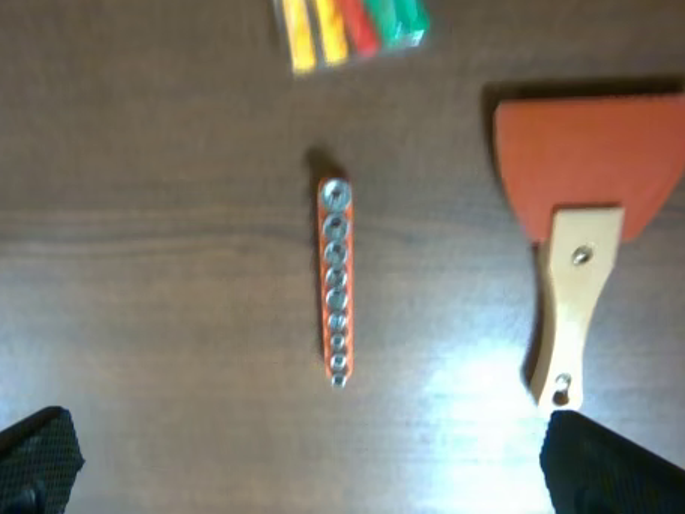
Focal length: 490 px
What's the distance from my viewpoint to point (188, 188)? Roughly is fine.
26 centimeters

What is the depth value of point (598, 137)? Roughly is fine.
25 centimeters

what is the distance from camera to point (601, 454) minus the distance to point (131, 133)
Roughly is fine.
-17 centimeters

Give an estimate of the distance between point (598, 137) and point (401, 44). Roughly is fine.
11 centimeters

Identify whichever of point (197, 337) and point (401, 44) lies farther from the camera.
point (197, 337)

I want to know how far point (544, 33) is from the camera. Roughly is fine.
24 centimeters

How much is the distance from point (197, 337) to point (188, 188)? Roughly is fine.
9 centimeters

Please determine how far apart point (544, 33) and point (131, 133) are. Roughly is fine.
22 centimeters

